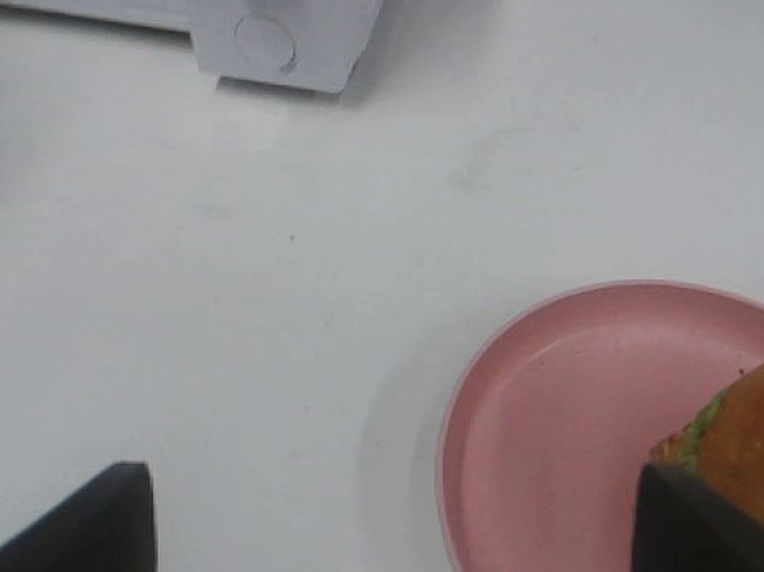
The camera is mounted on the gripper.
How much distance lies between the round button at (x=267, y=44) and the pink plate at (x=566, y=401), point to point? Measure in inches. Reply in plain English. A string stretched from the round button at (x=267, y=44) to the pink plate at (x=566, y=401) would measure 10.5 inches.
How wide does the round button at (x=267, y=44) measure? Measure in inches. Reply in plain English. The estimated width of the round button at (x=267, y=44) is 1.4 inches.
Need depth of the pink plate from the camera. Measure in inches. Reply in plain English. The depth of the pink plate is 15.3 inches.
